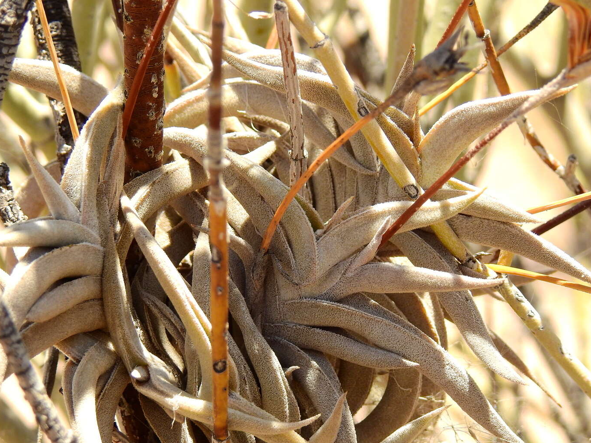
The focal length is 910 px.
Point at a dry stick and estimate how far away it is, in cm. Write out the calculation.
Position in the image: (413, 81)
Edges: (260, 247), (452, 44)
Size in pixels = √((452 - 260)² + (247 - 44)²) = 279 px
True size ≈ 5.5 cm
Depth = focal length · true size / size in pixels = 910 · 5.5 / 279 = 17.9 cm
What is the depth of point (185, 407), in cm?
22.6
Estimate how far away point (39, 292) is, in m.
0.222
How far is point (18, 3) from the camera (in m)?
0.220
